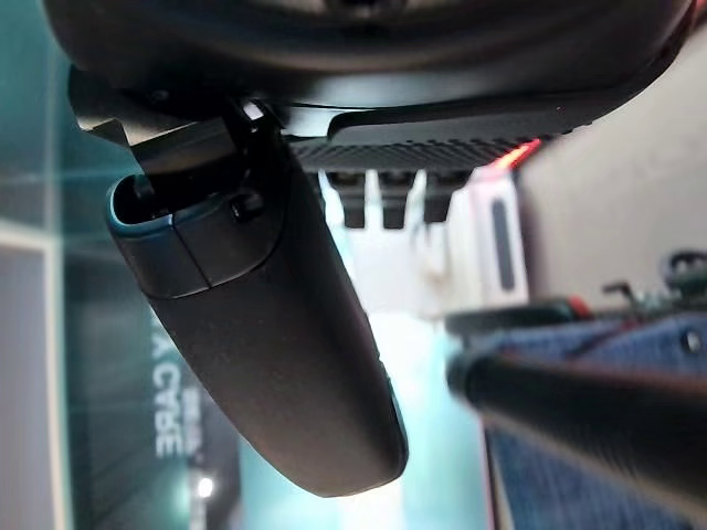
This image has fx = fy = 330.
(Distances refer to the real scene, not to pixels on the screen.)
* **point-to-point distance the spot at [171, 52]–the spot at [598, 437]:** 6.2 in
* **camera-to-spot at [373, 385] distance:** 3.1 in
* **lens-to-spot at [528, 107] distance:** 2.0 in
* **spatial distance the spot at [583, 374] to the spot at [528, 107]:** 5.1 in
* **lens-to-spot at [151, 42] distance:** 1.6 in
